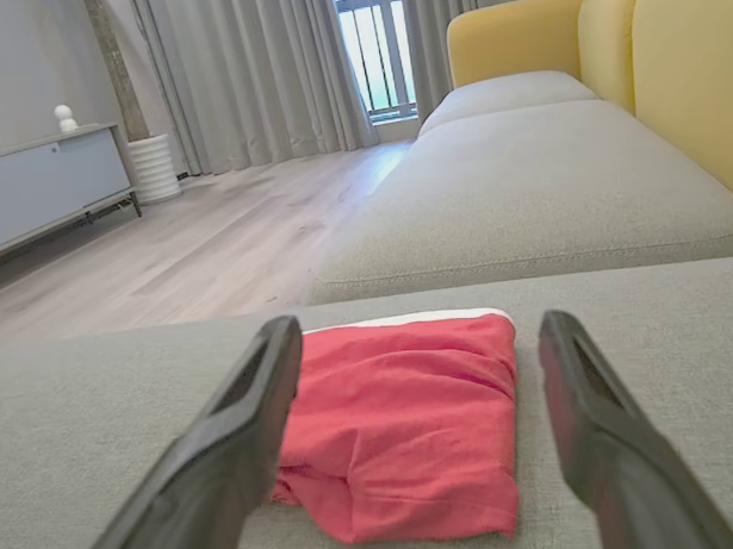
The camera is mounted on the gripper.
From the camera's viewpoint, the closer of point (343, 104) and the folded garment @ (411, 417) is the folded garment @ (411, 417).
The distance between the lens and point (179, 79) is 4057 millimetres.
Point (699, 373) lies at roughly 309 millimetres from the camera.
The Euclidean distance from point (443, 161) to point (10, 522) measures 889 millimetres.
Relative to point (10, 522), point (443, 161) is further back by 746 millimetres.
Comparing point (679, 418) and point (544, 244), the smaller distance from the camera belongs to point (679, 418).
